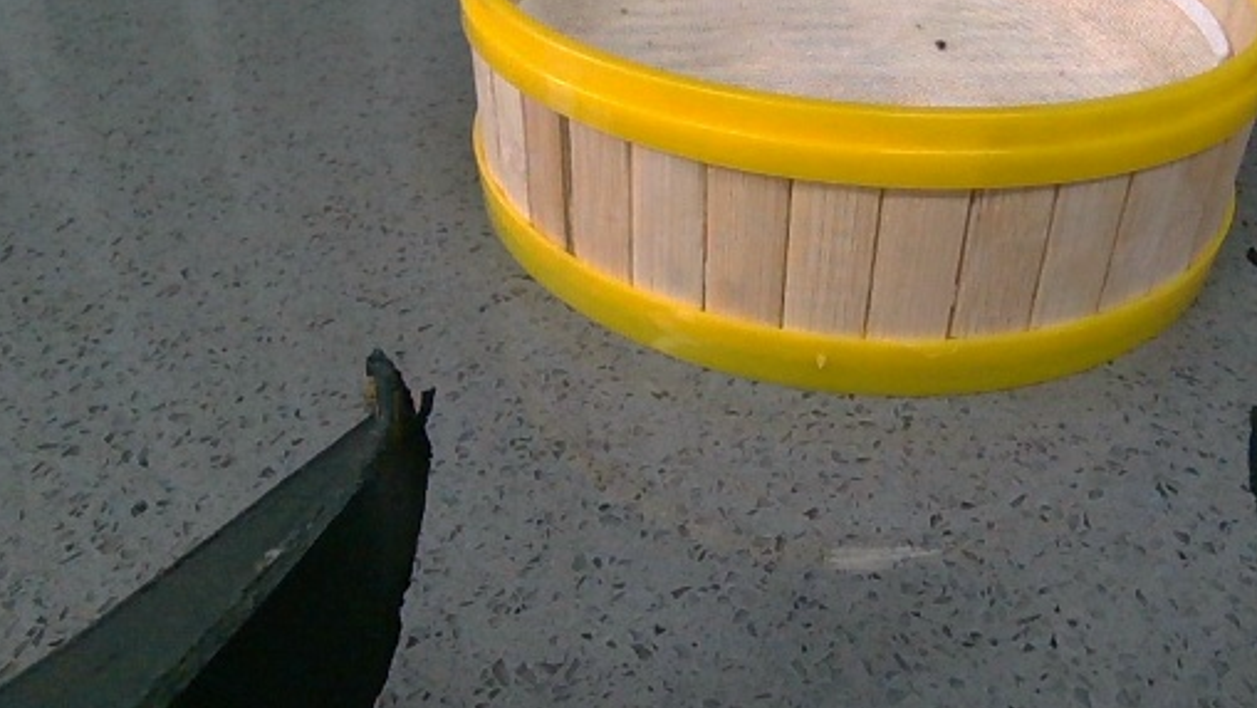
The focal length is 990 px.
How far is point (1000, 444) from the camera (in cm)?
20.3
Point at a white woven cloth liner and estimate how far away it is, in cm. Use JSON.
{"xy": [899, 3], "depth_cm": 34.2}
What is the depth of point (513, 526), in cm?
18.0
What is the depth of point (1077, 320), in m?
0.213
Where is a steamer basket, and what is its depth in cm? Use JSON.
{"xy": [817, 243], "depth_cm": 19.5}
